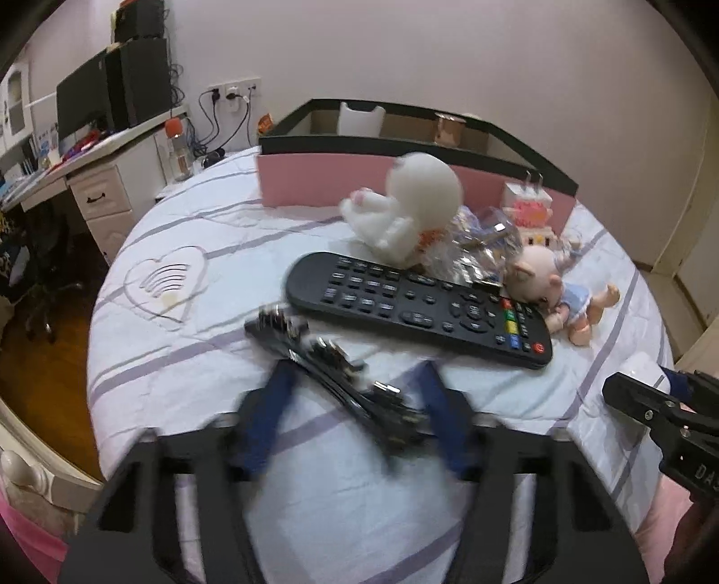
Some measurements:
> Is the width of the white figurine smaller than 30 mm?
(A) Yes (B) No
B
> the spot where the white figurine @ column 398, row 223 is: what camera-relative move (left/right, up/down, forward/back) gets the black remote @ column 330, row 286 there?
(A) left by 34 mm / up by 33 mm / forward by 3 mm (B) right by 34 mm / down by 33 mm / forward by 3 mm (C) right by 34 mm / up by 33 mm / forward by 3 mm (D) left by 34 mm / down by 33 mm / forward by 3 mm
C
